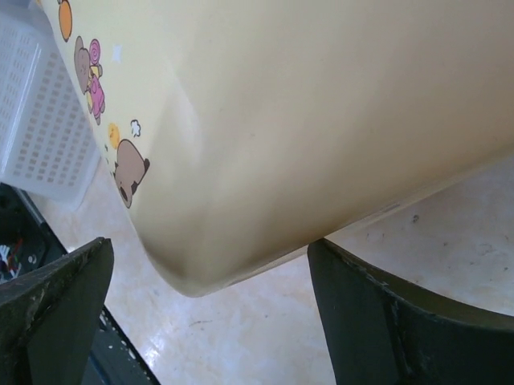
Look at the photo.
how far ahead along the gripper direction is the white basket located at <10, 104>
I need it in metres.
0.283

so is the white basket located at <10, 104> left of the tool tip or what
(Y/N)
Y

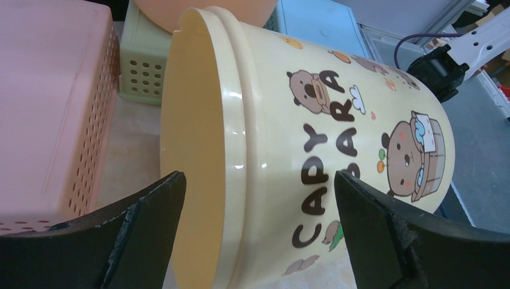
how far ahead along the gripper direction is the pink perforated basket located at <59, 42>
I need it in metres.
0.180

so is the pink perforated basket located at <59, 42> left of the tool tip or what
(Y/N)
Y

